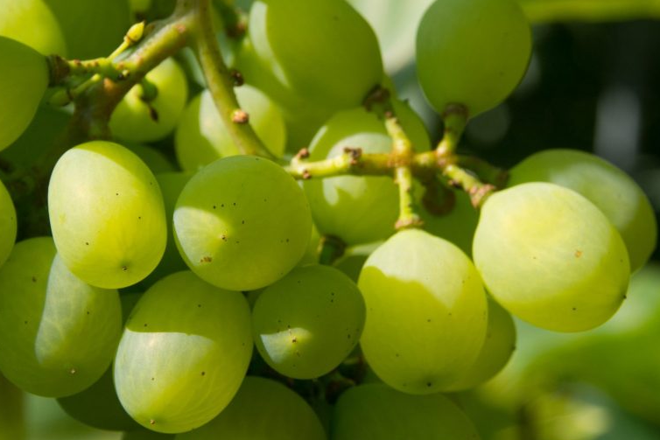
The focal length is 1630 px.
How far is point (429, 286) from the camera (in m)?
0.196
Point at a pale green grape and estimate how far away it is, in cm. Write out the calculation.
Position in the image: (420, 313)
Endpoints: (416, 229), (426, 393)
Size in pixels = sqrt((426 - 416)^2 + (393 - 229)^2) = 164 px
Real size ≈ 2.0 cm
Depth = focal length * real size / size in pixels = 1630 * 2.0 / 164 = 19.9 cm
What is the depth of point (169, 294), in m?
0.197
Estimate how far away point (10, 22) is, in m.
0.211
